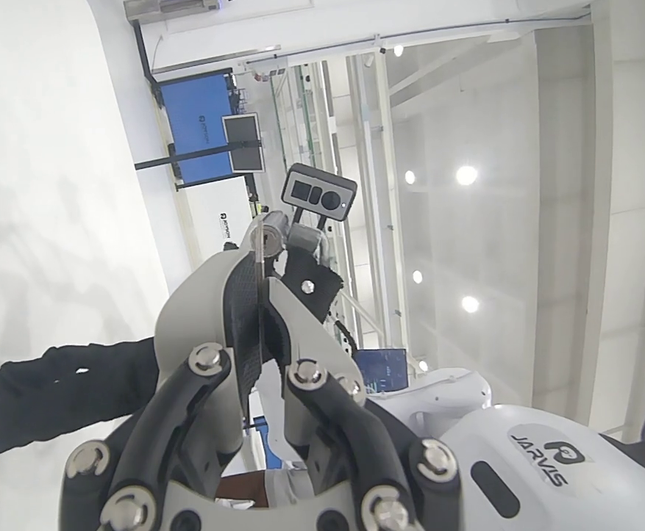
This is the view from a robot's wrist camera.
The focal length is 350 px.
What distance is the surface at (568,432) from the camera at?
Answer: That's 0.41 m.
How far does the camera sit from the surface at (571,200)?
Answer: I'd say 4.53 m.
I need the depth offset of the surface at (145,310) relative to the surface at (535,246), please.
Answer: -3.91 m.
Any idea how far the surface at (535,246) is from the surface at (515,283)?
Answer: Somewhere around 0.50 m.
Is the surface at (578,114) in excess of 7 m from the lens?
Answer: no
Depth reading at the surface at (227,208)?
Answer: Its depth is about 4.52 m.
